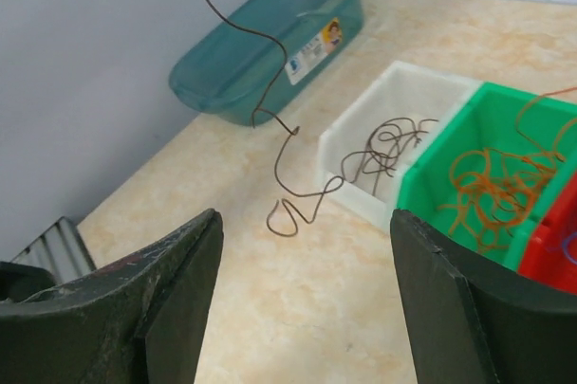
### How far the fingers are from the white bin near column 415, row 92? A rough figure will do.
approximately 0.39 m

